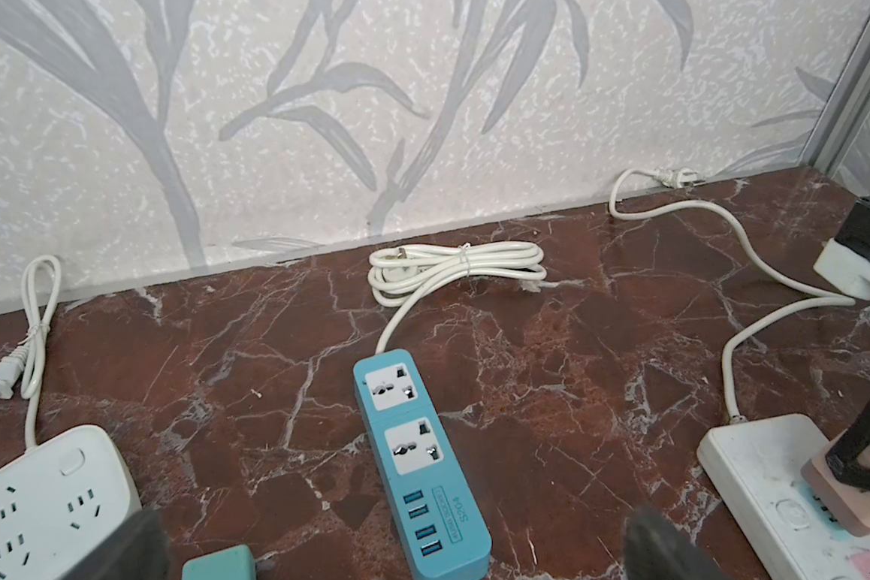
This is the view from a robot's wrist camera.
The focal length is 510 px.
Question: Scanning the photo from its left edge to its right, does the centre come before or after the white square power strip seen at <34, 518>?
A) before
B) after
Answer: B

Question: If the white square power strip seen at <34, 518> is pushed straight away from the blue power strip seen at <445, 537>, which way does the white square power strip seen at <34, 518> slide in the image, right or left?
A) left
B) right
Answer: A

